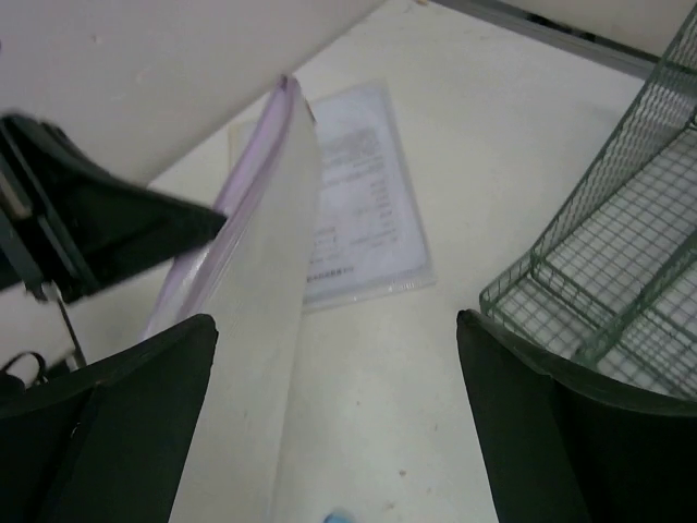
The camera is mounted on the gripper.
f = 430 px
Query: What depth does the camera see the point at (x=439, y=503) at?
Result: The distance from the camera to the point at (x=439, y=503) is 340 millimetres.
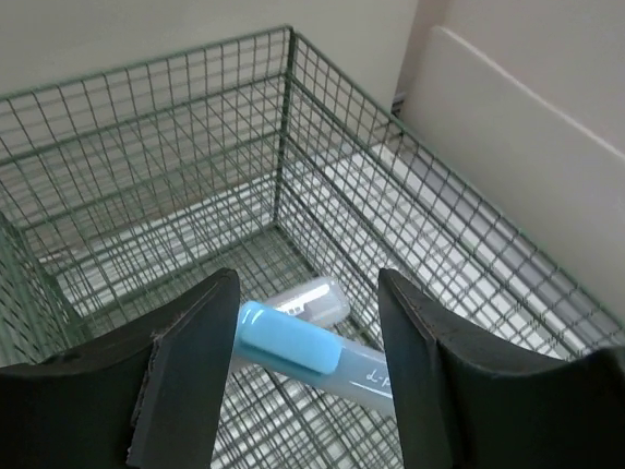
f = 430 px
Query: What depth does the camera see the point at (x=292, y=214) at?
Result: The distance from the camera to the point at (x=292, y=214) is 488 millimetres.
